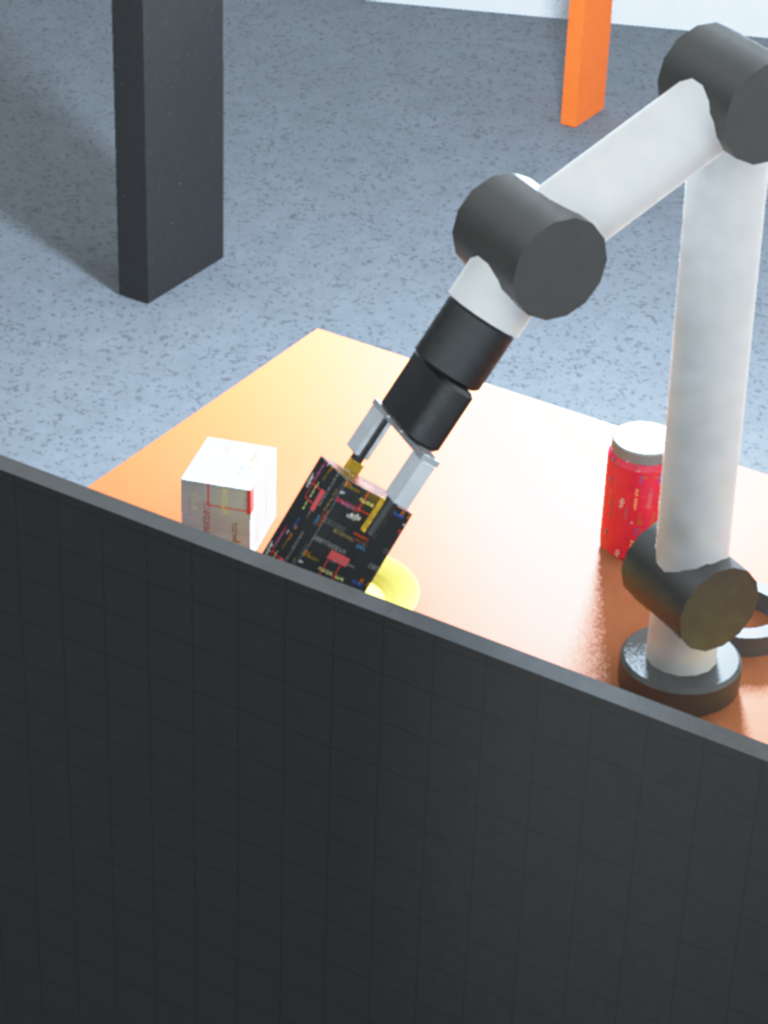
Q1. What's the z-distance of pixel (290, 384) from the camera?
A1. About 2.99 meters.

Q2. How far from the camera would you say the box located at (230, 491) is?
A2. That's 2.62 meters.

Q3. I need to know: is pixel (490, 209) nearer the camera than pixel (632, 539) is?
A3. yes

